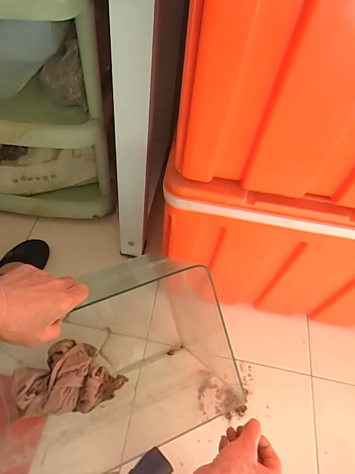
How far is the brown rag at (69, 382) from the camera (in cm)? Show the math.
Edges: (11, 378), (128, 378)
Physical size ≈ 19.5 cm
Apparent size = 128 - 11 = 117 px
Focal length ≈ 330 px
Depth = focal length · physical size / apparent size = 330 · 19.5 / 117 = 55.0 cm
